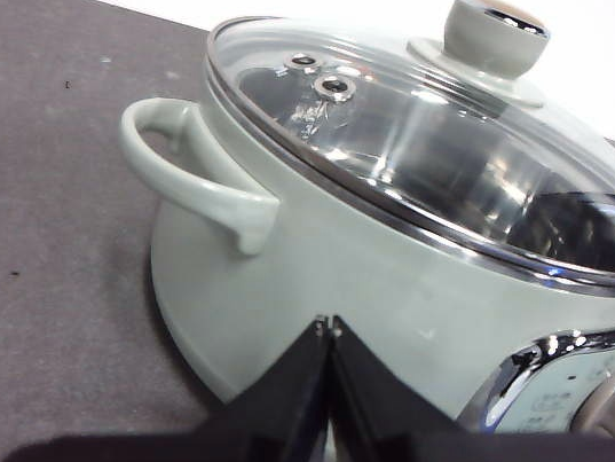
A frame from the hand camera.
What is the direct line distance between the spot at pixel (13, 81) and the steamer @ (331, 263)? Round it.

37 centimeters

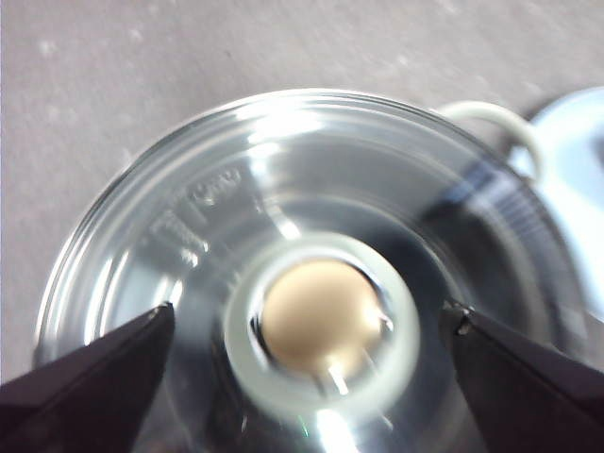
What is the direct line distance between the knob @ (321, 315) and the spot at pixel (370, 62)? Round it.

31 centimeters

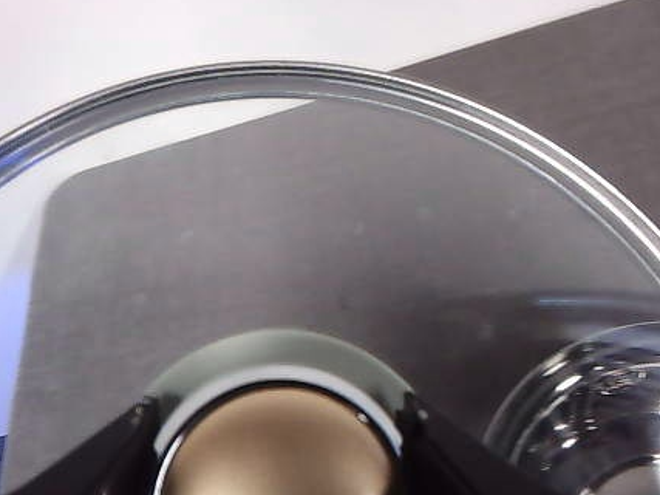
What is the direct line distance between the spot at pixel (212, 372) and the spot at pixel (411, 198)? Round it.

62 centimeters

